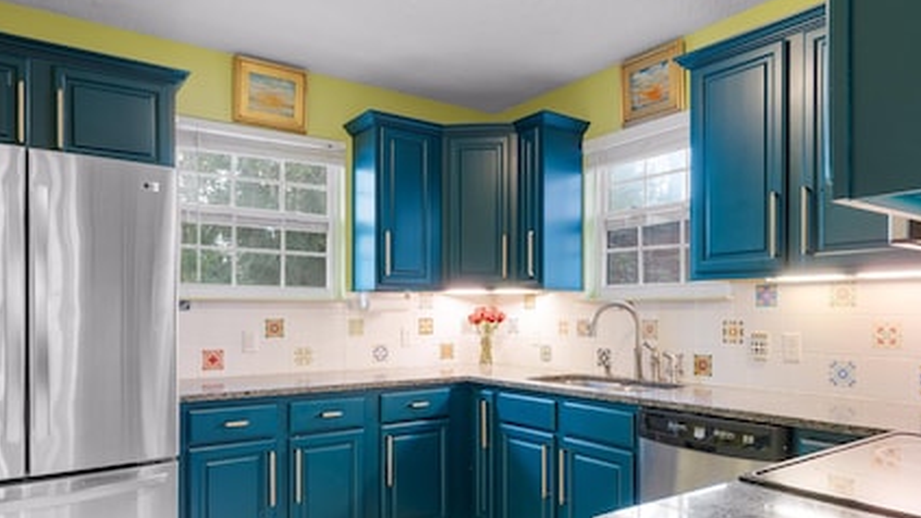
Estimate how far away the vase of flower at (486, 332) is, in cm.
406.2
